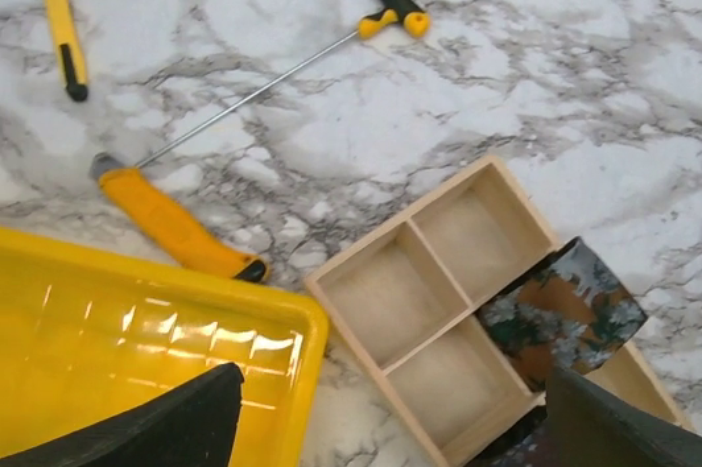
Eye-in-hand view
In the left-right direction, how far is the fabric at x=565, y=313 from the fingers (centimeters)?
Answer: Right: 9.6 cm.
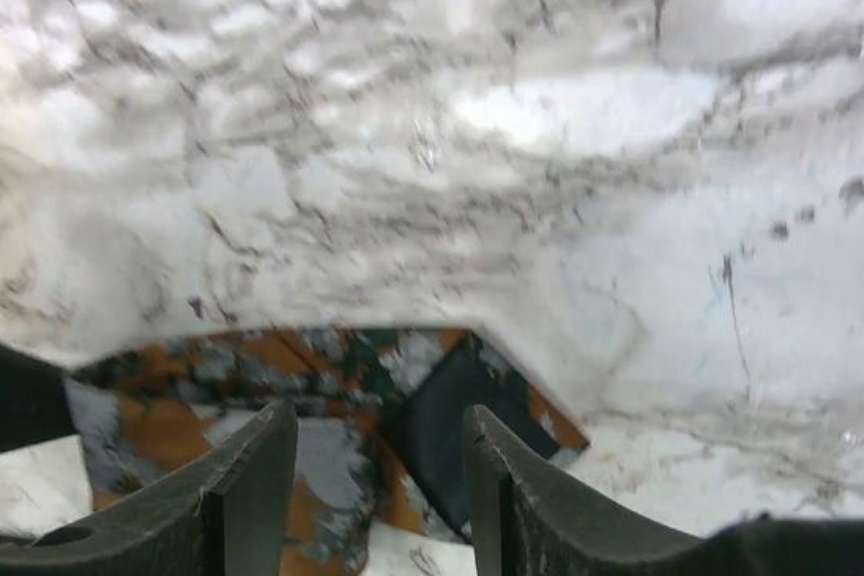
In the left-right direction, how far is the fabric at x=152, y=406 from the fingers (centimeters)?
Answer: Left: 7.4 cm.
